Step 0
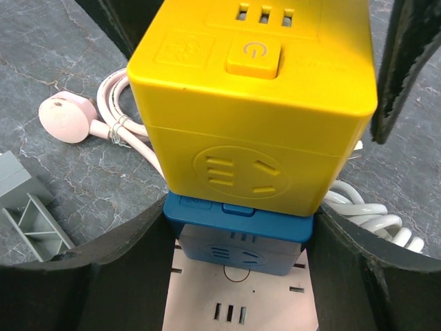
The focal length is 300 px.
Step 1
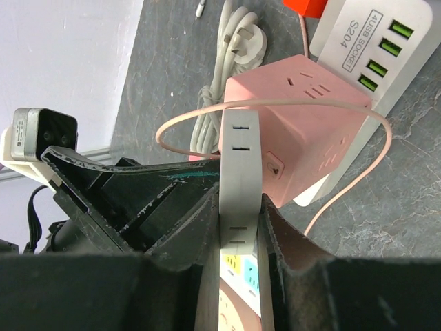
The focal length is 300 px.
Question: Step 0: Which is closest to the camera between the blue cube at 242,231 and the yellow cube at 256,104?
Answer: the yellow cube

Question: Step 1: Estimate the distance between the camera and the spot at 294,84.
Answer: about 0.159 meters

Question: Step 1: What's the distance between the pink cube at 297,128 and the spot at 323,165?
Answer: about 0.045 meters

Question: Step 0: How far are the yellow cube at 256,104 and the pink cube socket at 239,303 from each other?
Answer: about 0.126 meters

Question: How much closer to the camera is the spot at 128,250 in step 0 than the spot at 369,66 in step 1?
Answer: 0.083 meters

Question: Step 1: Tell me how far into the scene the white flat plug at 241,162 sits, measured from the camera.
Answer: about 0.116 meters

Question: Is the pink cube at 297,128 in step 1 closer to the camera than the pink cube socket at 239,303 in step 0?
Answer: yes

